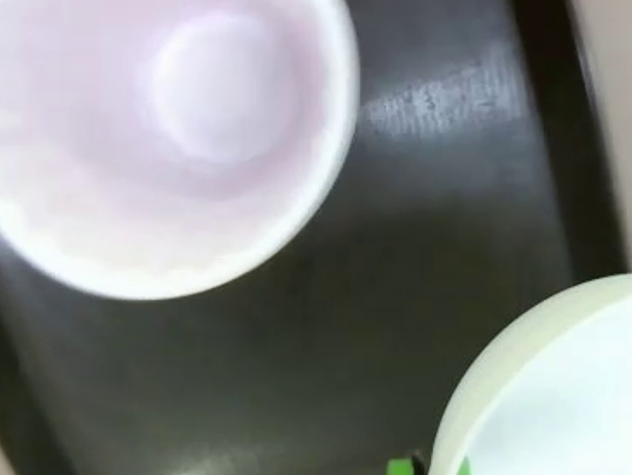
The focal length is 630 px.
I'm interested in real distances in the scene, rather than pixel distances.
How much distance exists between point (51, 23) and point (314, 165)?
89 millimetres

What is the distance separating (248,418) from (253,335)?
1.58 inches

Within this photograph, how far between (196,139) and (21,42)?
0.10 m

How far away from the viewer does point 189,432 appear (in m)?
0.27

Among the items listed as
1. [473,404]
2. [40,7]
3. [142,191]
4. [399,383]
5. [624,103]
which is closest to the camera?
[473,404]

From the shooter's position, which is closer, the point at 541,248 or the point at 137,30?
the point at 137,30

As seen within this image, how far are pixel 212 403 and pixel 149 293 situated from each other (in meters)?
0.14

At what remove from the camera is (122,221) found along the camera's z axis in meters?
0.17

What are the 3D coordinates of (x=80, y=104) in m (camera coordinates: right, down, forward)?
(-0.076, -0.042, 0.189)

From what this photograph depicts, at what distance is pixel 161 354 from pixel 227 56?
0.13 m

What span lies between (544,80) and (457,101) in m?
0.04

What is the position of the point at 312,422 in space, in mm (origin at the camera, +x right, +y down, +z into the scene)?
(-3, 81, 270)

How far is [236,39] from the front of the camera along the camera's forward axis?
0.23m

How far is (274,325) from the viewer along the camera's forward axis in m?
0.26

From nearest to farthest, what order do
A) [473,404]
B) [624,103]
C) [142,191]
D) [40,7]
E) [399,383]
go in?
1. [473,404]
2. [40,7]
3. [142,191]
4. [624,103]
5. [399,383]

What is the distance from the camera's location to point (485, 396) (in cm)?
12.7

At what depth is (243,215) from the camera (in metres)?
0.17

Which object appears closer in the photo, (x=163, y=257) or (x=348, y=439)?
(x=163, y=257)

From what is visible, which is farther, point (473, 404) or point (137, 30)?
point (137, 30)

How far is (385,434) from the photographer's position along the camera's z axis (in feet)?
0.89

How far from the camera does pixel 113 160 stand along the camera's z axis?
0.657 feet

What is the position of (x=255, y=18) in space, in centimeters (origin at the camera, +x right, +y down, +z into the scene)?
(-2.5, -8.3, 23.0)

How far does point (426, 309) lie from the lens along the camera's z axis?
256 millimetres
